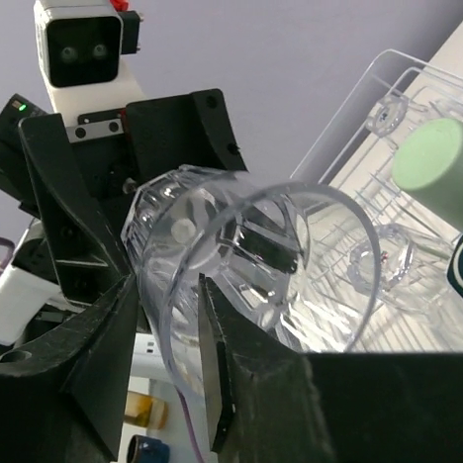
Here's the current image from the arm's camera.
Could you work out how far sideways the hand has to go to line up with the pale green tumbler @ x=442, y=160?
right by 0.191 meters
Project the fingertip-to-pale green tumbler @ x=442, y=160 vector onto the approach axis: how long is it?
0.137 meters
